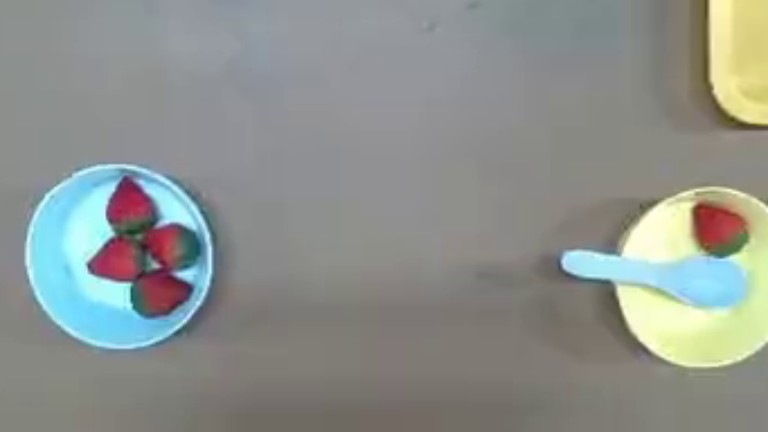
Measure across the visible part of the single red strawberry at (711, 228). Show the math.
Physical span ≈ 3.5 cm
Opposite edges: (692, 228), (748, 228)
Apparent span = 748 - 692 = 56 px
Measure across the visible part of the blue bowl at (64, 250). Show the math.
Physical span ≈ 12.0 cm
Opposite edges: (120, 165), (120, 349)
Apparent span = 349 - 165 = 184 px
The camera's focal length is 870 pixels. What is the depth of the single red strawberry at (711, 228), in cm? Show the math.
Depth = focal length × physical span / apparent span = 870 × 3.5 / 56 = 54.4 cm
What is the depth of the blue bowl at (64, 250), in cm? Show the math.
Depth = focal length × physical span / apparent span = 870 × 12.0 / 184 = 56.7 cm
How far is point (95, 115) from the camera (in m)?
0.592
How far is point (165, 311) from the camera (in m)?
0.582
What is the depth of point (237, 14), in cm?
58.4
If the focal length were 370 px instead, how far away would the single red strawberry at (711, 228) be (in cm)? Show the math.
Depth = focal length × physical span / apparent span = 370 × 3.5 / 56 = 23.1 cm
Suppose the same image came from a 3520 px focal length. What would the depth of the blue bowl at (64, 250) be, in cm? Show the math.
Depth = focal length × physical span / apparent span = 3520 × 12.0 / 184 = 229.6 cm
